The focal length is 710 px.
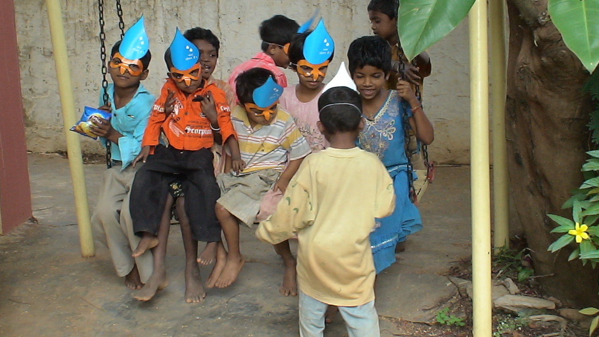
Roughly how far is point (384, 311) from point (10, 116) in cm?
294

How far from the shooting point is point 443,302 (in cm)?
367

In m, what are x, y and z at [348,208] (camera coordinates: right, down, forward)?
(0.20, 0.17, 3.00)

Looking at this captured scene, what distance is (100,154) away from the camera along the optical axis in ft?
23.1

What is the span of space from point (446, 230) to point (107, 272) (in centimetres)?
221

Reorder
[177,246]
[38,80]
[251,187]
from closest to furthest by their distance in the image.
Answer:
[251,187], [177,246], [38,80]

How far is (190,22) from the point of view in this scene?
6.60 metres

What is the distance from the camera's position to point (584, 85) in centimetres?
305

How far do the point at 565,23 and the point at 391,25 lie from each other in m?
1.67

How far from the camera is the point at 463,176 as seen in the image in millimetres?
6137

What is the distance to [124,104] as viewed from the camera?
12.9 ft

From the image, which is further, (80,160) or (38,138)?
(38,138)

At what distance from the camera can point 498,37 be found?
3850 mm

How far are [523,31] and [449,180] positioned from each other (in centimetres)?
275

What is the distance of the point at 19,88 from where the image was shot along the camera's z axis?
501 centimetres

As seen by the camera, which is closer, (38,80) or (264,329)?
(264,329)

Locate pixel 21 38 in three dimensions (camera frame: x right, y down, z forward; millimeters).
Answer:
(-2732, -1281, 6887)

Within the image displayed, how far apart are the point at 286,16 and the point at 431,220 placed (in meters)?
2.42

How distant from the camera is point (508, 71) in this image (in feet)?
12.2

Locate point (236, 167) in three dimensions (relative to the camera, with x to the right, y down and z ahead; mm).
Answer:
(-331, -6, 3762)

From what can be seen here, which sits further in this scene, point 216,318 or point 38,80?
point 38,80

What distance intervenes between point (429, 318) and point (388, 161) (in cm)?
86

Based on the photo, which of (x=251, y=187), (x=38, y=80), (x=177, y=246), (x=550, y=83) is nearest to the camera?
(x=550, y=83)
